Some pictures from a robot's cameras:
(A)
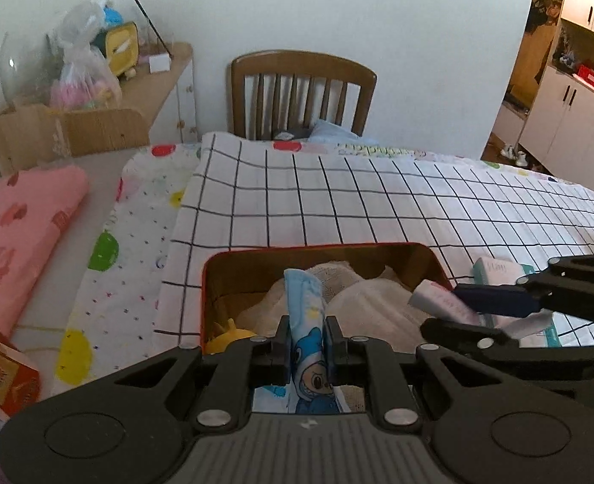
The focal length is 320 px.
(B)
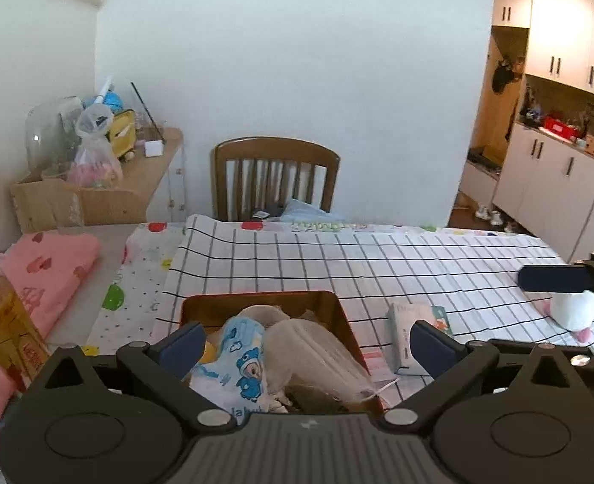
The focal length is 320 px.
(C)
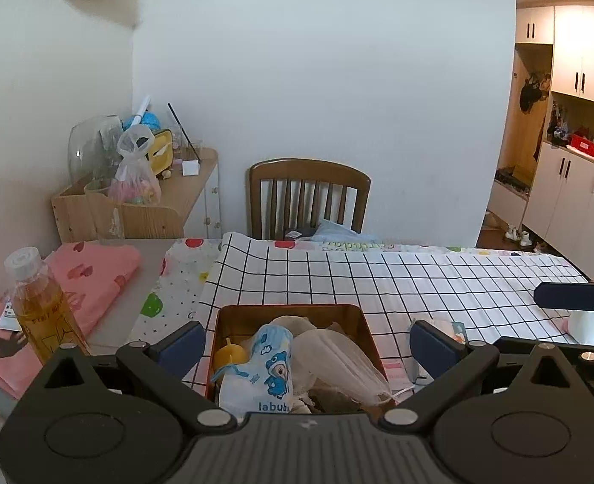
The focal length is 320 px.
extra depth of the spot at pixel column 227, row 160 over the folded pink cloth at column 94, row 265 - 701 millimeters
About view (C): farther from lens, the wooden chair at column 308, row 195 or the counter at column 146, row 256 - the wooden chair
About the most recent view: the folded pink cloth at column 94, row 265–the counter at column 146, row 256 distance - 107 millimeters
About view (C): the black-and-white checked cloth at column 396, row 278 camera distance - 563 millimeters
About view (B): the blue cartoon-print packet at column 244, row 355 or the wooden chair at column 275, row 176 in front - the blue cartoon-print packet
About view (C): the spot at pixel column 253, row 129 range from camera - 1149 millimeters
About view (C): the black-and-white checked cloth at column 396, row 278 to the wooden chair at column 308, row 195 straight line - 734 millimeters
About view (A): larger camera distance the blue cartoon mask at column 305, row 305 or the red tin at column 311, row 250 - the red tin
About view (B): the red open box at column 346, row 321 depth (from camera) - 336 millimeters
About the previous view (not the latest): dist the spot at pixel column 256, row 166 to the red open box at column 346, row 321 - 929 millimeters
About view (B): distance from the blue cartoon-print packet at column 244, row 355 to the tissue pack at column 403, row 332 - 220 millimeters
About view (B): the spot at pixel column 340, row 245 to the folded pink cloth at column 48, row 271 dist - 518 millimeters
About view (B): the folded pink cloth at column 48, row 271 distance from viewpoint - 399 millimeters
